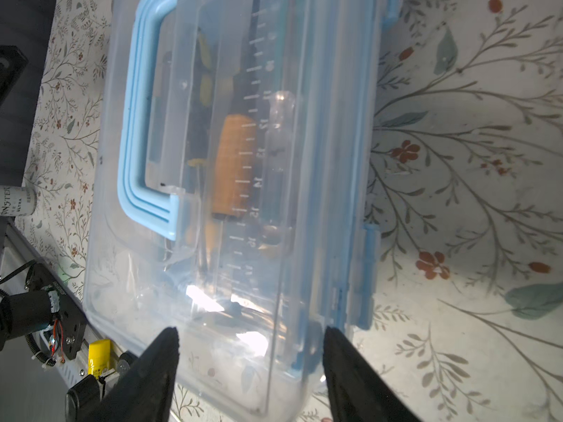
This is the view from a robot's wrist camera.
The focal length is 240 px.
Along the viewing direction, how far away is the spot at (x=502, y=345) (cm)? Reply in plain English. In camera coordinates, the spot at (x=502, y=345) has a depth of 16.1 cm.
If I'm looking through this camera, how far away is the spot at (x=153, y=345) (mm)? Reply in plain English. The spot at (x=153, y=345) is at a depth of 77 mm.
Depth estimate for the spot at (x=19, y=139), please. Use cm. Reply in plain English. The spot at (x=19, y=139) sits 46.5 cm from the camera.
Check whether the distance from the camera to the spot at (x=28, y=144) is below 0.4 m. Nope.
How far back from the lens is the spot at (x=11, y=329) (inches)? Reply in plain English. Along the camera's viewing axis, the spot at (x=11, y=329) is 12.0 in out.
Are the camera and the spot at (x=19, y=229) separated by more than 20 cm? Yep.
